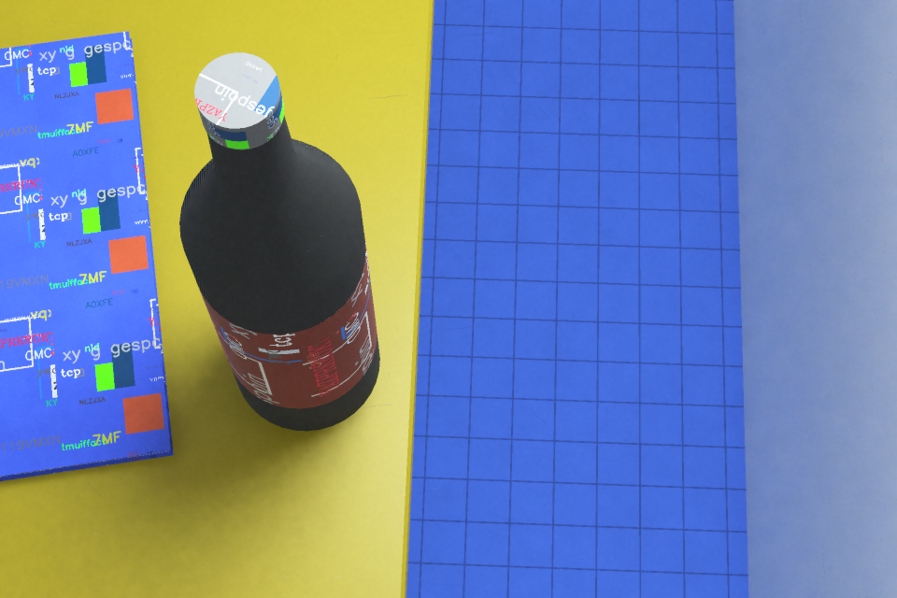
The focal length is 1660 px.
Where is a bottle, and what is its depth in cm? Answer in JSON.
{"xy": [279, 254], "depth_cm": 65.8}
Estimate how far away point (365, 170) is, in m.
0.90
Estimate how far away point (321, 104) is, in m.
0.92
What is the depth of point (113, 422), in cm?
84.4
